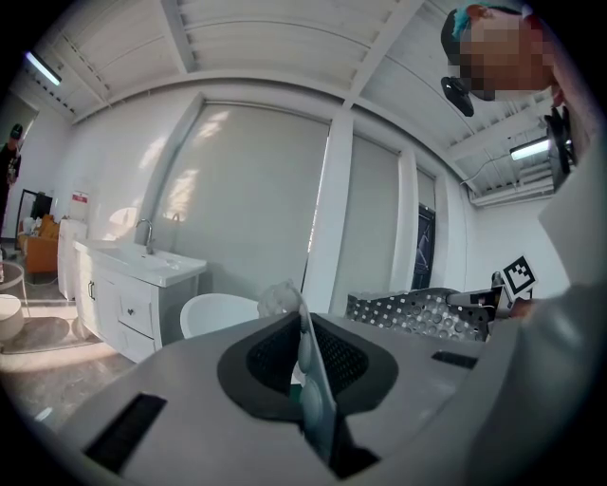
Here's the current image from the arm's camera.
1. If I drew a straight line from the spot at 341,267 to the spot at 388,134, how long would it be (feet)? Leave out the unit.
5.5
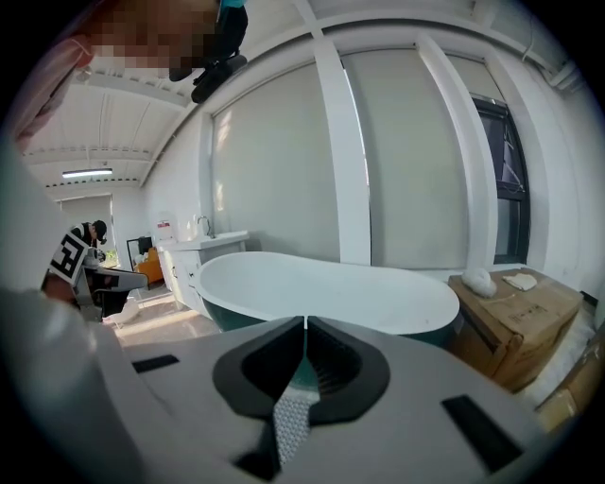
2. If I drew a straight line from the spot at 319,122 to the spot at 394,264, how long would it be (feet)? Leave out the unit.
4.2
